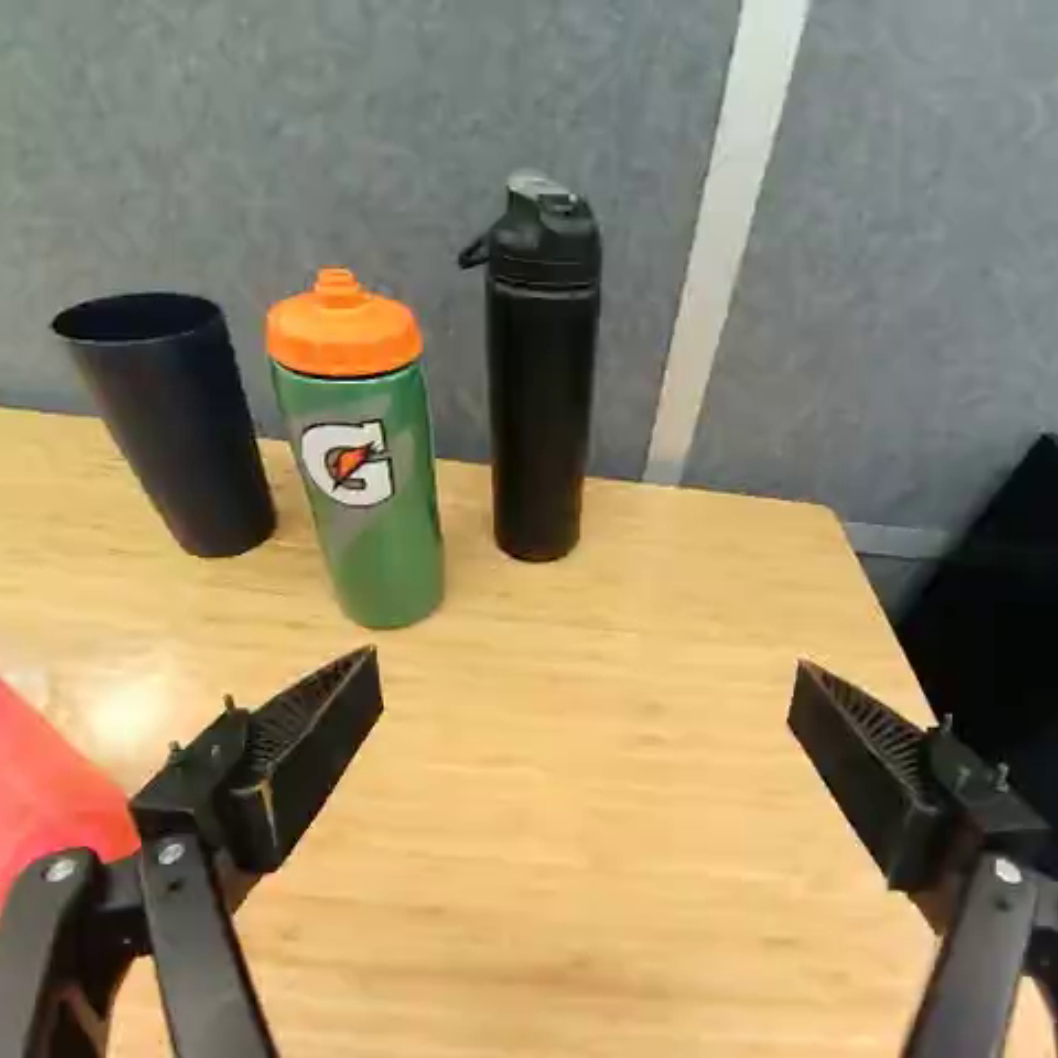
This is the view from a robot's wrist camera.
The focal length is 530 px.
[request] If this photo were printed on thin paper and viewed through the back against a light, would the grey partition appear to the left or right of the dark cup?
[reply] left
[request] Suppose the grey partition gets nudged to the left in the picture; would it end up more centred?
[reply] yes
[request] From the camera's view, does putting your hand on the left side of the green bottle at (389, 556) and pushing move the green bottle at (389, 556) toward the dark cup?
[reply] no
